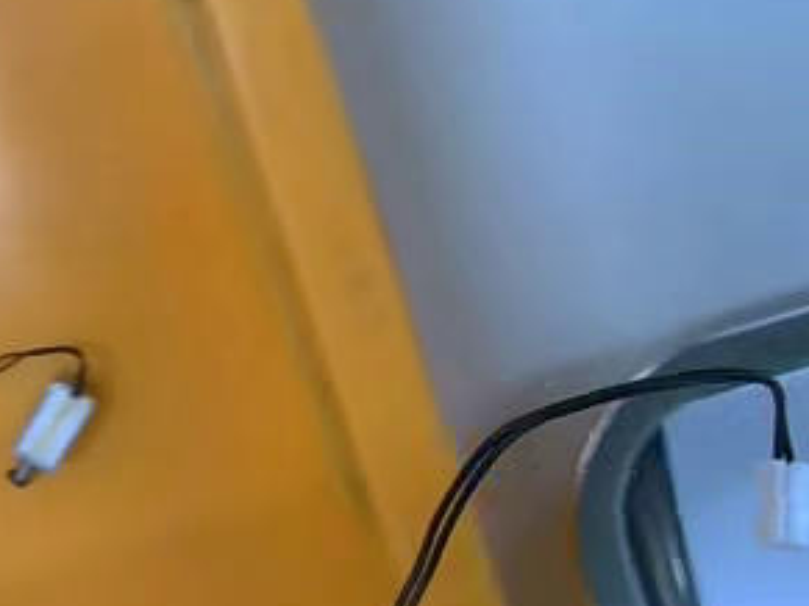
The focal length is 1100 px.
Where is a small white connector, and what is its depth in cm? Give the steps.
Pixel: (790, 507)
Opposite edges: (788, 545), (792, 462)
Size in the image = sqrt((792 - 788)^2 + (545 - 462)^2) = 83 px
Real size ≈ 2.0 cm
Depth = focal length * real size / size in the image = 1100 * 2.0 / 83 = 26.5 cm
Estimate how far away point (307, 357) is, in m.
0.260
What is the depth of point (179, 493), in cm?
26.8
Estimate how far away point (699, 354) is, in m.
0.229
